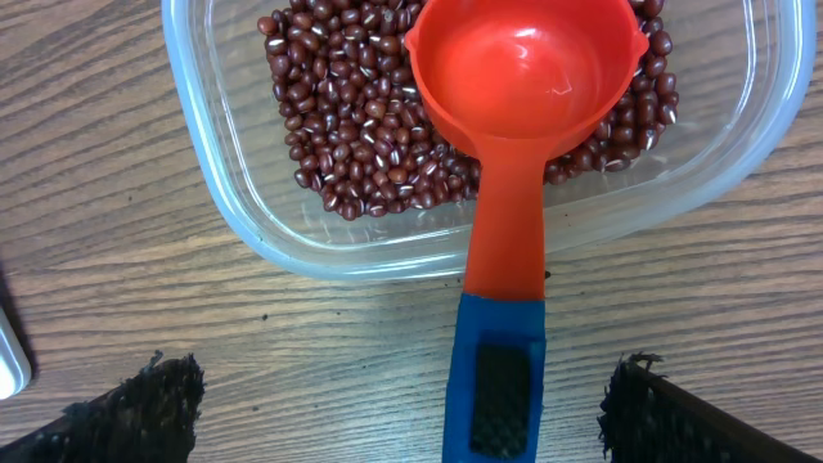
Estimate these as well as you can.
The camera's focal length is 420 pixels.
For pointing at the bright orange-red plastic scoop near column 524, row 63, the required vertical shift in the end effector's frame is up.
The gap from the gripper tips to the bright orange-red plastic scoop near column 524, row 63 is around 4.2in.
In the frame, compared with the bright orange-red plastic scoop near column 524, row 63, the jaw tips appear lower.
